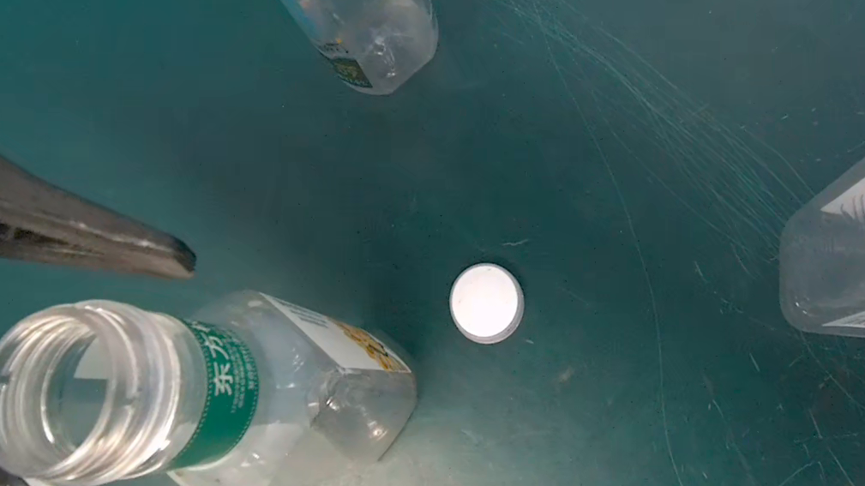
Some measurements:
Q: If one person said the uncapped green-labelled bottle at [222, 393] is left of the loose cap at [488, 303] and another said the loose cap at [488, 303] is left of the uncapped green-labelled bottle at [222, 393], which claim would be wrong, the first claim or the second claim?
A: the second claim
Q: If a person described the loose cap at [488, 303] as being to the left of the uncapped green-labelled bottle at [222, 393] here, did they get it right?
A: no
